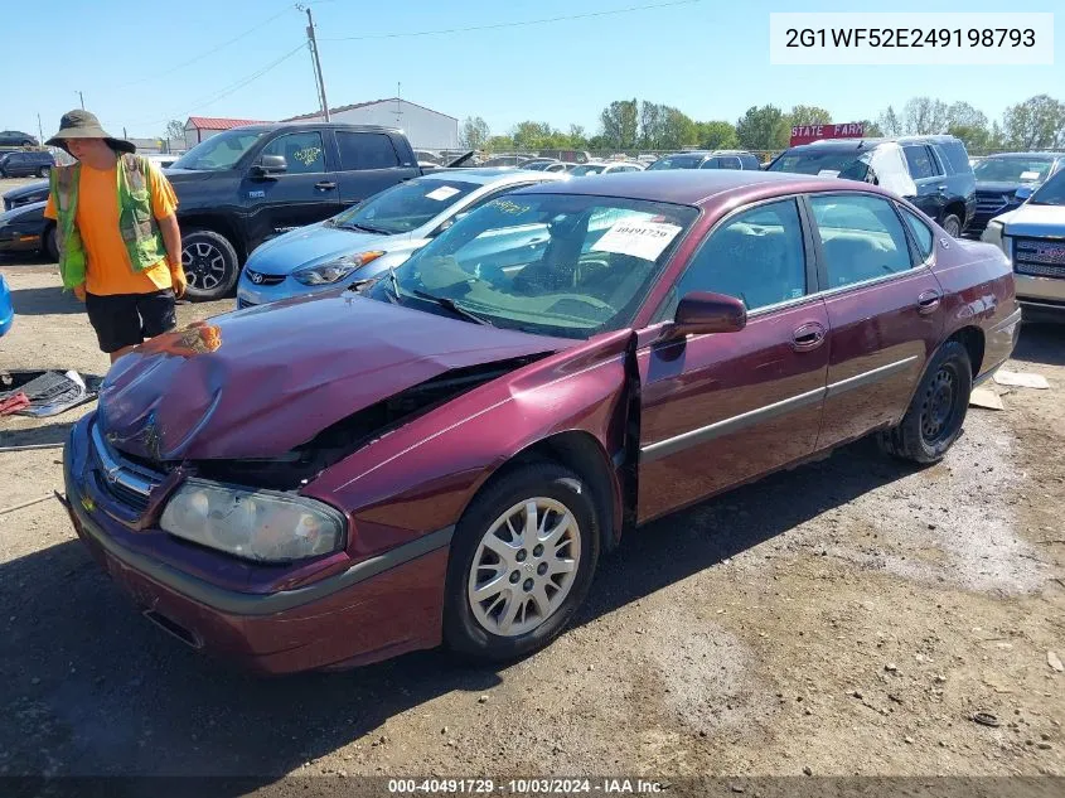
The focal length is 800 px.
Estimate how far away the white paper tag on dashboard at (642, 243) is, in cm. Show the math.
Opposite edges: (592, 248), (681, 229)
Actual span ≈ 38.4 cm
Span in pixels = √((681 − 592)² + (248 − 229)²) = 91 px
Distance from the camera = focal length × actual span ÷ span in pixels = 800 × 38.4 ÷ 91 = 337.6 cm
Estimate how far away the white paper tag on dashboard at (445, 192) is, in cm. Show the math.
Opposite edges: (426, 197), (459, 191)
Actual span ≈ 31.2 cm
Span in pixels = √((459 − 426)² + (197 − 191)²) = 34 px
Distance from the camera = focal length × actual span ÷ span in pixels = 800 × 31.2 ÷ 34 = 734.1 cm
